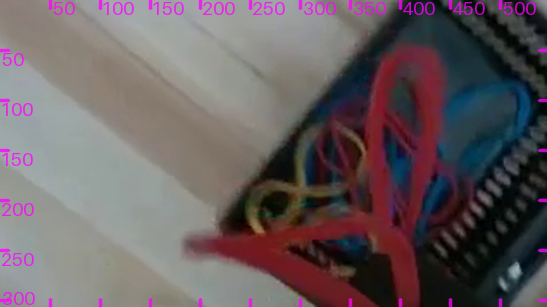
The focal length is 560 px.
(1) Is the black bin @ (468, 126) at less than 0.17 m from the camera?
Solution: no
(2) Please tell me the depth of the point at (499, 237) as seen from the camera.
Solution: about 0.249 m
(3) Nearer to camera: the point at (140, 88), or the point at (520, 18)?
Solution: the point at (520, 18)
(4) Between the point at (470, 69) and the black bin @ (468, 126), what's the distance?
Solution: about 0.029 m
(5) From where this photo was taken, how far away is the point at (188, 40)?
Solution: about 0.276 m
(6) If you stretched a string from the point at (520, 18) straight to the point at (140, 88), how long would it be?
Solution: about 0.178 m
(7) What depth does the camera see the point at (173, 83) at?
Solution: about 0.279 m
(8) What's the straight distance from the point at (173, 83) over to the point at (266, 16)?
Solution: about 0.055 m
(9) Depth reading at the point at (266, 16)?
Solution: about 0.275 m
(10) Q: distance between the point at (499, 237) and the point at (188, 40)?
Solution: about 0.174 m
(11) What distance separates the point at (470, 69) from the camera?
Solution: about 0.279 m
